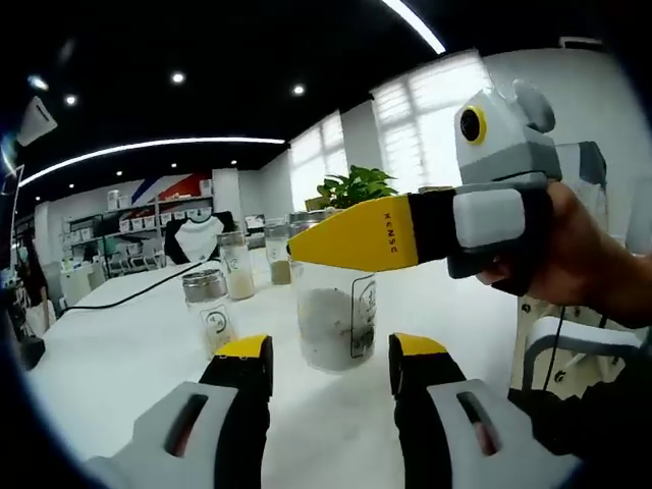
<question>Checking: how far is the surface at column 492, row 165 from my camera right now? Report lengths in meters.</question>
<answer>About 0.098 m</answer>
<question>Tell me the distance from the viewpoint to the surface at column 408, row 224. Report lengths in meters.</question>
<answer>About 0.070 m</answer>
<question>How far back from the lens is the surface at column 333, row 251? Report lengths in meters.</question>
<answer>About 0.077 m</answer>
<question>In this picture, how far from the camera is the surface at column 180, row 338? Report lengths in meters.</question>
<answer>About 0.204 m</answer>
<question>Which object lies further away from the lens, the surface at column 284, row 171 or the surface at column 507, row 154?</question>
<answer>The surface at column 284, row 171</answer>
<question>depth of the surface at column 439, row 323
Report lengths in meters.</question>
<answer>About 0.201 m</answer>
